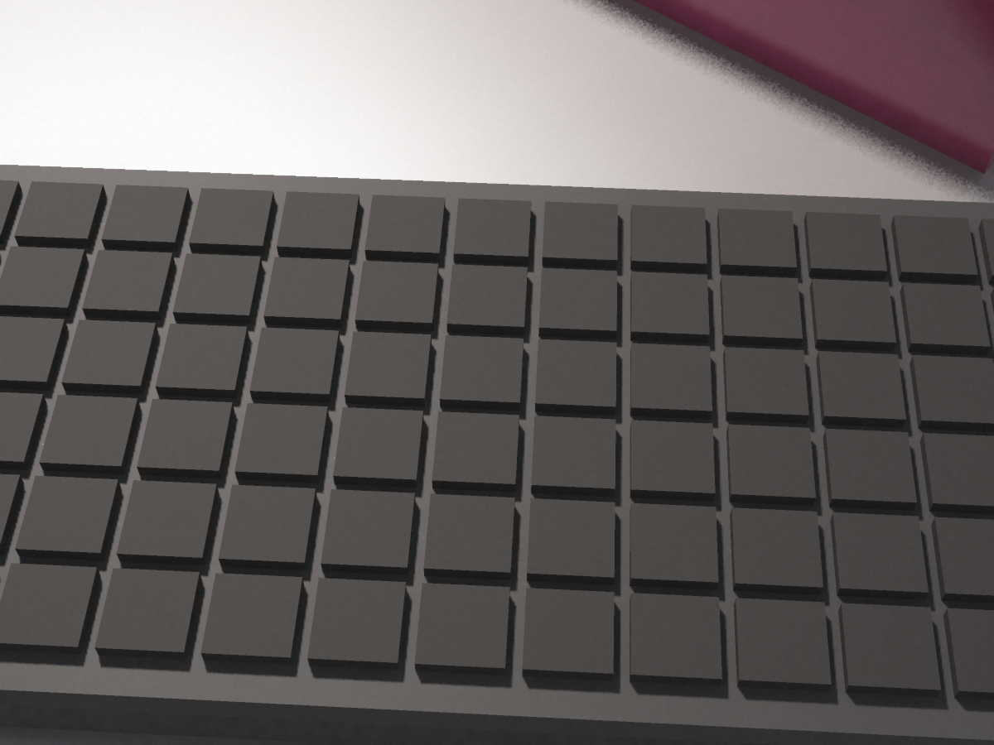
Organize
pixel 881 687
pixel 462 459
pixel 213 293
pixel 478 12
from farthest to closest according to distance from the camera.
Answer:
1. pixel 478 12
2. pixel 213 293
3. pixel 462 459
4. pixel 881 687

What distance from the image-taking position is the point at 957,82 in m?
0.342

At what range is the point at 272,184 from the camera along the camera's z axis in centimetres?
33.4

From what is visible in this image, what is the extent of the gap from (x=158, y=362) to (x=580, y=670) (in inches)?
4.29

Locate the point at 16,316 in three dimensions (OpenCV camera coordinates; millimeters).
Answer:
(-101, -12, 312)

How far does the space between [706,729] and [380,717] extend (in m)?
0.057

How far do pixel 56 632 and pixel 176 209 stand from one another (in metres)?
0.102

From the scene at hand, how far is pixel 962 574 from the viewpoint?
0.273 meters

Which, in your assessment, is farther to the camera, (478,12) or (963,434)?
(478,12)

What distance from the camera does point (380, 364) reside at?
30.1 centimetres

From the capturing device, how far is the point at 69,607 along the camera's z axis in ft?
0.883

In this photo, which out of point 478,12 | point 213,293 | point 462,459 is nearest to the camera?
point 462,459

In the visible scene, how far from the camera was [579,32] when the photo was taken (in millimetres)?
384

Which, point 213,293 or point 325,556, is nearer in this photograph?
point 325,556

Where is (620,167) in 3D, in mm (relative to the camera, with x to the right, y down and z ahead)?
(29, -49, 356)

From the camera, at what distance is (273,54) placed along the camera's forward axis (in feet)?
1.246

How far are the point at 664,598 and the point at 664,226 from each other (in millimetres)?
90

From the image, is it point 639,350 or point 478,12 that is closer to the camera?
point 639,350

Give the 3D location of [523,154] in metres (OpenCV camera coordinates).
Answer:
(0.006, -0.053, 0.359)

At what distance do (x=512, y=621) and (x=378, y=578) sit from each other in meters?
0.026

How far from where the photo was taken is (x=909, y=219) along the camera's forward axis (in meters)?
0.324

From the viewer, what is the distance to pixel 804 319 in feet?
1.021

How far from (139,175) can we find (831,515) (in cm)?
16.9
